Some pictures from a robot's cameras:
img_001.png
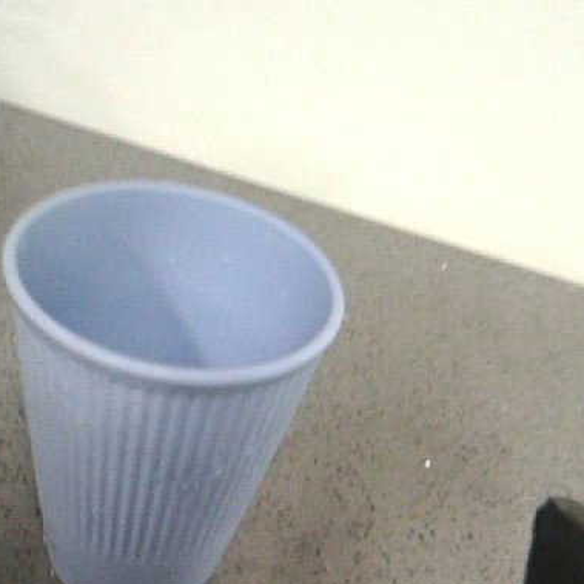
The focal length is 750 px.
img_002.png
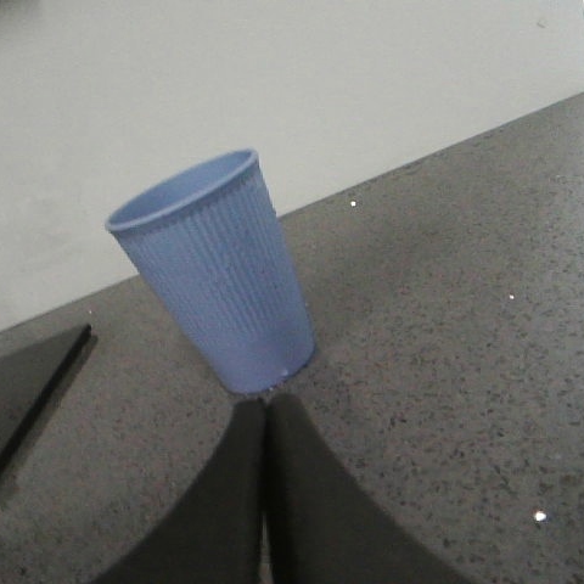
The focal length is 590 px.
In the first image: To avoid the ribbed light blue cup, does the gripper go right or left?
right
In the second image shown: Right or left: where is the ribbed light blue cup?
left
